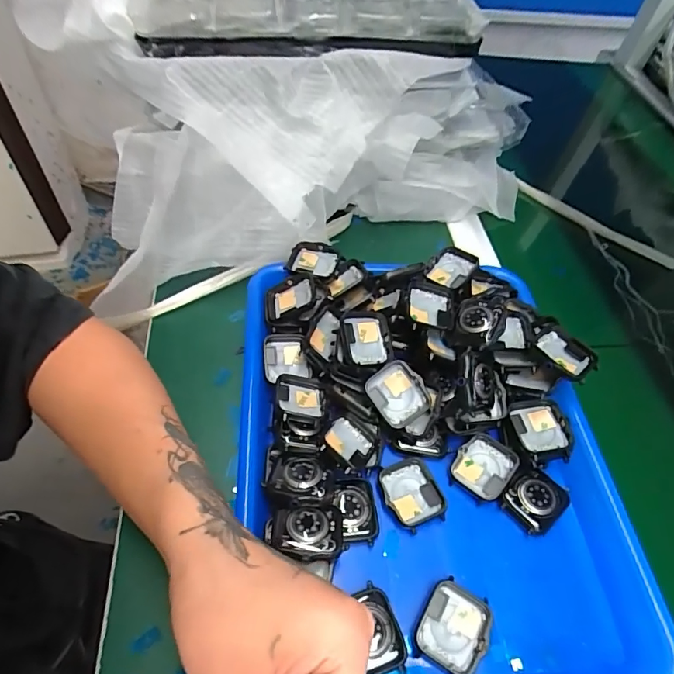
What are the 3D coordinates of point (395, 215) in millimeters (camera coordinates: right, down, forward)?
(63, -127, 487)

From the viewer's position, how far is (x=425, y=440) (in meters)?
0.319

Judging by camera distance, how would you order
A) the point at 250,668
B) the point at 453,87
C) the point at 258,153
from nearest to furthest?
the point at 250,668 → the point at 258,153 → the point at 453,87

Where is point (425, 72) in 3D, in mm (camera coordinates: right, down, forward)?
(71, -210, 377)

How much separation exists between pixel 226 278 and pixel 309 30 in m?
0.209

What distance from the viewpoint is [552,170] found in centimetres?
95.3

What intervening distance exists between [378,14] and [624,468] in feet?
5.092

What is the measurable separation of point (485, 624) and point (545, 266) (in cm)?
48.3

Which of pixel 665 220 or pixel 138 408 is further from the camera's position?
pixel 665 220

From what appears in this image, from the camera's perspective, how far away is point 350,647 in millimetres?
162

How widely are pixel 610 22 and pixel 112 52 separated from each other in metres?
1.311

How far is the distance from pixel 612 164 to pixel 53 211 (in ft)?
4.558

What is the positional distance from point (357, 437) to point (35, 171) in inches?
52.01

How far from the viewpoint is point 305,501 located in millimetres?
266

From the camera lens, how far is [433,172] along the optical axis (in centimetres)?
46.2

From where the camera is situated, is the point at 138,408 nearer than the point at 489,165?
Yes

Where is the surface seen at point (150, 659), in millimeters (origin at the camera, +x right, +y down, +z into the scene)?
(-106, 184, 232)

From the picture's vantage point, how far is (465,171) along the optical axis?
466 millimetres

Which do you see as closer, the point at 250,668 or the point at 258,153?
the point at 250,668

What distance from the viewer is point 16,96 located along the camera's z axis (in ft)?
3.802

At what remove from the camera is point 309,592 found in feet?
0.579

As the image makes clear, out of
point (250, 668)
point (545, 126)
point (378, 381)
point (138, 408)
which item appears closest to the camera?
point (250, 668)

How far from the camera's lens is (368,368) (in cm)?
32.0
